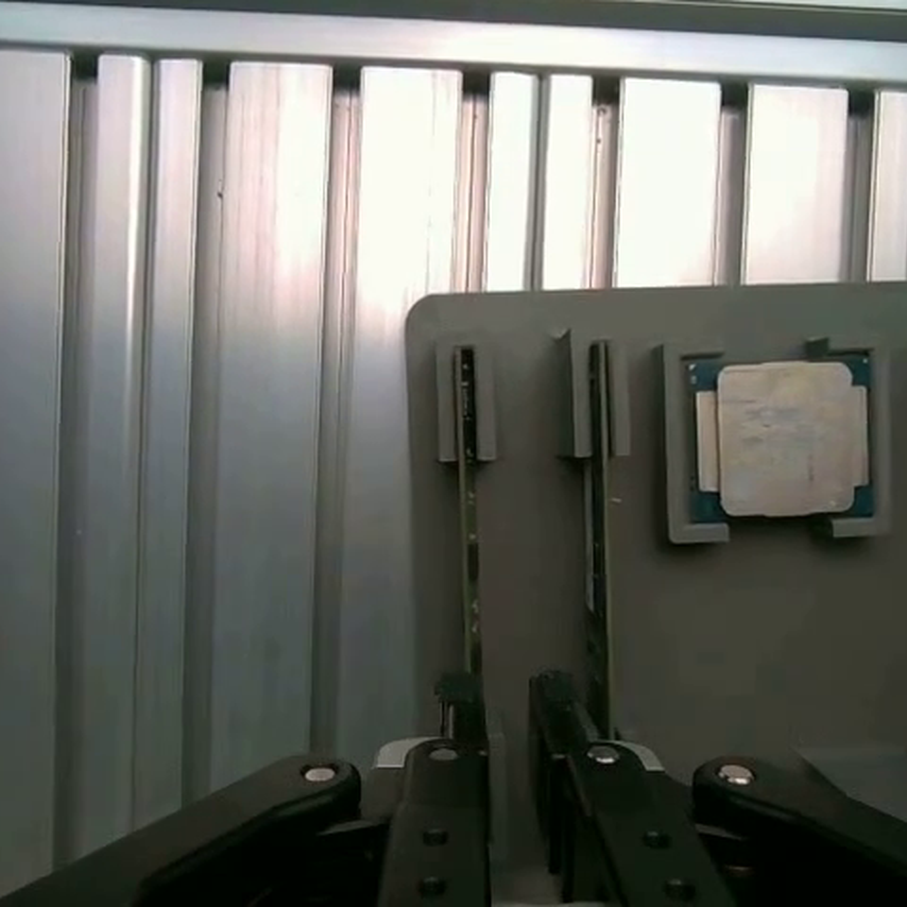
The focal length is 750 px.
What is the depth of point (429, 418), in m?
0.223
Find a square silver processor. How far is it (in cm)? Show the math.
Location: (783, 426)
Edge pixels: (697, 442), (865, 436)
Size in the image = √((865 - 697)² + (442 - 436)²) = 168 px
True size ≈ 4.8 cm
Depth = focal length · true size / size in the image = 750 · 4.8 / 168 = 21.4 cm
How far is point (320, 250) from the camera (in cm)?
22.9
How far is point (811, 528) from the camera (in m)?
0.222
